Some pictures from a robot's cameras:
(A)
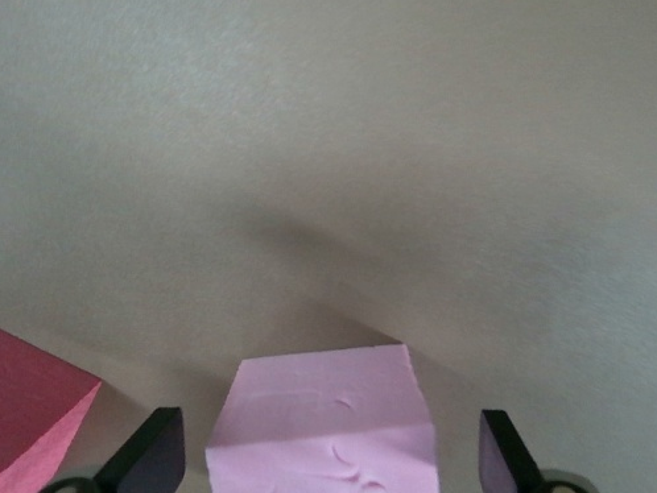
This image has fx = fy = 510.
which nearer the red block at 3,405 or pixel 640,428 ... red block at 3,405
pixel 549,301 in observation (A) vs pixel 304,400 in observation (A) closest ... pixel 304,400 in observation (A)
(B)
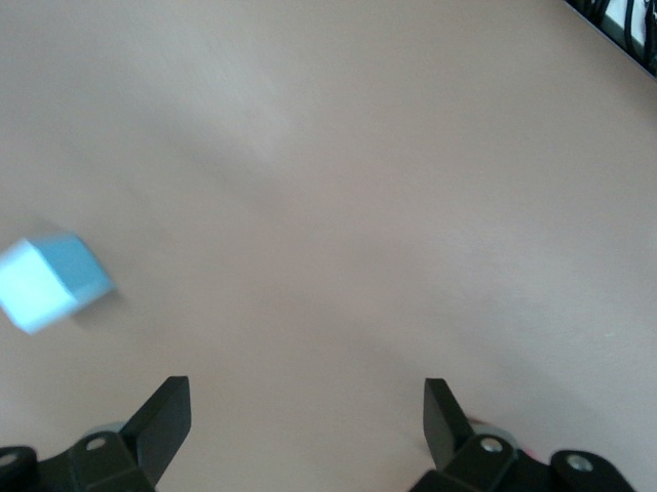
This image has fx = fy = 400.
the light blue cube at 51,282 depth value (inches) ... 13.8
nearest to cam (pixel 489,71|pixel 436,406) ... pixel 436,406
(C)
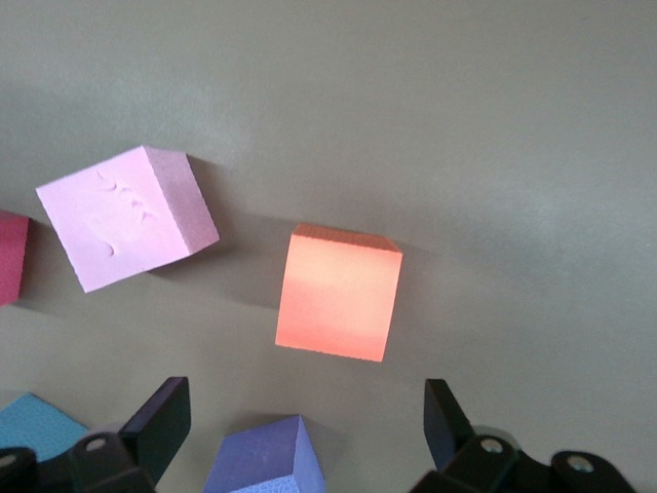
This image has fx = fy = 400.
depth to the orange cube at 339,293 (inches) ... 8.3
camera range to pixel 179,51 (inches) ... 9.7
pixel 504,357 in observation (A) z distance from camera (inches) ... 7.7
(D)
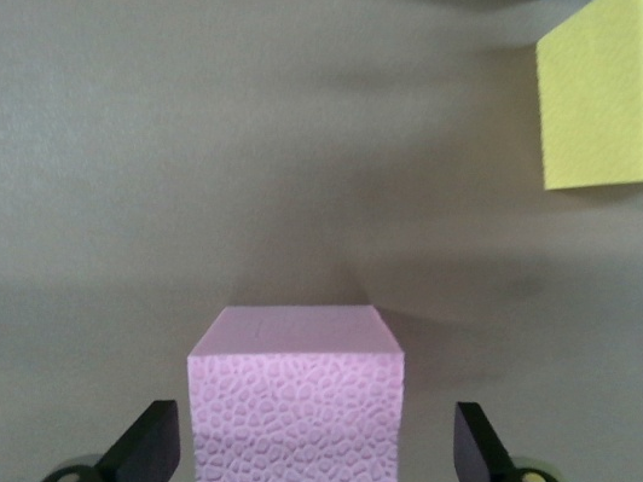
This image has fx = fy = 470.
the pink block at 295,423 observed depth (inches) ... 4.9
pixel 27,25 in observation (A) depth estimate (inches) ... 7.0
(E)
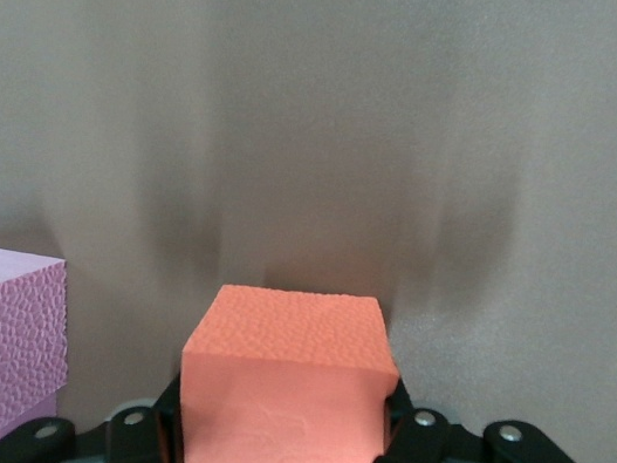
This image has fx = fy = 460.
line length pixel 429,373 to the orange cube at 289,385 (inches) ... 3.1
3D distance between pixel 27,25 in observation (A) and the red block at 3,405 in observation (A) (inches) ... 4.9
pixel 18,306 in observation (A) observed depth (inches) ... 7.7
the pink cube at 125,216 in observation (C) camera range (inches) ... 8.1
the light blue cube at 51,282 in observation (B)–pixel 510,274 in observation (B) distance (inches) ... 16.8
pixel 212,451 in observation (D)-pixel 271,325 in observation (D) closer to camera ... pixel 212,451 in observation (D)
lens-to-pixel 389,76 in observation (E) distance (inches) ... 6.3
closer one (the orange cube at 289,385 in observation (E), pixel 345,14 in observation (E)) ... orange cube at 289,385 in observation (E)
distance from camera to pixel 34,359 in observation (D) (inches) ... 7.4
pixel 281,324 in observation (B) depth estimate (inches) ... 16.1
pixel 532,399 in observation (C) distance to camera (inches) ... 11.3
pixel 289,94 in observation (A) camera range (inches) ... 7.0
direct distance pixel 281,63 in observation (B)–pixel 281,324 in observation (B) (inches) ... 10.0
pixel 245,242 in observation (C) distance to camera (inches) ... 10.5
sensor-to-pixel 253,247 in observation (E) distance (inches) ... 7.2
